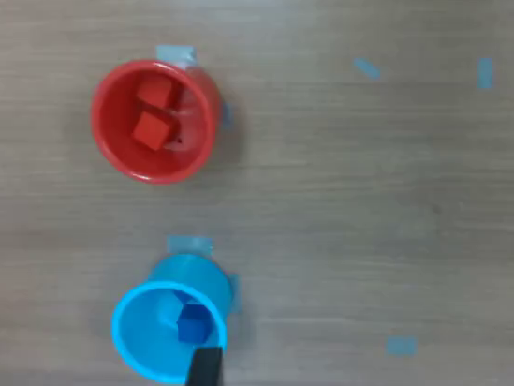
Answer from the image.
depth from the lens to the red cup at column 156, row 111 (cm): 49
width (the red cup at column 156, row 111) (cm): 10
